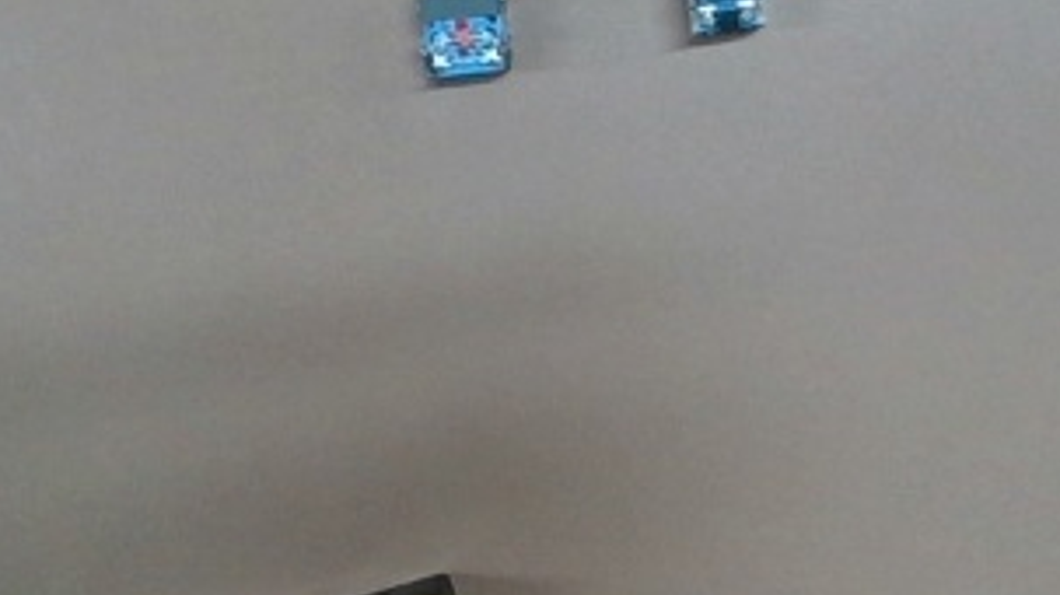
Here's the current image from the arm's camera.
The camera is 0.59 m above the table.
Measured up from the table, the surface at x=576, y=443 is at 0.00 m.
